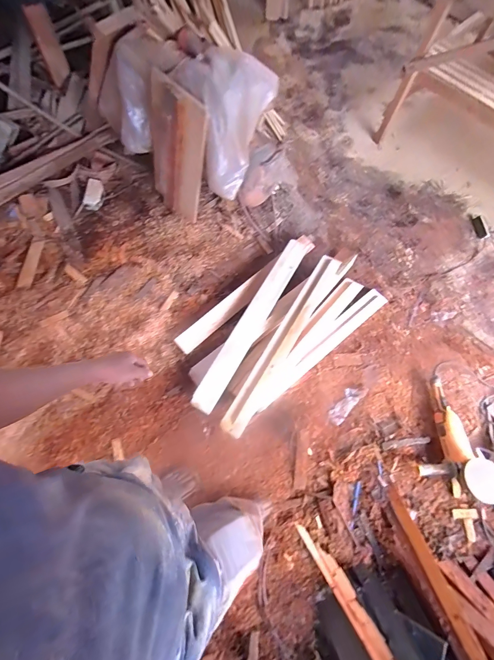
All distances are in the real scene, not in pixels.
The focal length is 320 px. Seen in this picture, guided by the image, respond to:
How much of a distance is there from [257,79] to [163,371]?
1255mm

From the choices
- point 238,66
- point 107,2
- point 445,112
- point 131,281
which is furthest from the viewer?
point 107,2

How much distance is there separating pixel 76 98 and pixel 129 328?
1.572m

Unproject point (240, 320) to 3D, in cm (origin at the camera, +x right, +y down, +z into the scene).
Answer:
(-2.8, -4.4, 143.7)

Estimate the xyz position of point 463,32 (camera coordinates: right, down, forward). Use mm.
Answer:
(1277, -1753, 1873)

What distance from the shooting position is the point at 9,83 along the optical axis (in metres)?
1.856

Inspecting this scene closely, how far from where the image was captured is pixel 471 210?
186.0 cm

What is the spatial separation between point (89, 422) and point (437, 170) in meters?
2.412

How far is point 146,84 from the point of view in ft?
4.290

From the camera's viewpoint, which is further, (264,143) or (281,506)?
(264,143)

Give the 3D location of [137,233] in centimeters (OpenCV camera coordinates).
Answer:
(-59.3, -51.8, 171.3)

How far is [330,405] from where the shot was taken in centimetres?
138.5

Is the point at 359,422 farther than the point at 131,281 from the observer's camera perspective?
No

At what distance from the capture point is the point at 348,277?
5.386 ft

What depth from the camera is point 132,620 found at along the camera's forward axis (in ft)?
0.868

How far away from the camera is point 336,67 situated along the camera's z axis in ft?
7.205

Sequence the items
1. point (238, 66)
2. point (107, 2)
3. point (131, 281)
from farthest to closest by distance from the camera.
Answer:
point (107, 2) → point (131, 281) → point (238, 66)

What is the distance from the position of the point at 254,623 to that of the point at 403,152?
2.485m

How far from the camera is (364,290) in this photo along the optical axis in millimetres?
1602

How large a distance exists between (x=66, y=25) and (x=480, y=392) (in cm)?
297.1

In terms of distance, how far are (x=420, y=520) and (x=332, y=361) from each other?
69.3cm

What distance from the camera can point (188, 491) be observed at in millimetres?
1206

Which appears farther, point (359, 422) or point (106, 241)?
point (106, 241)
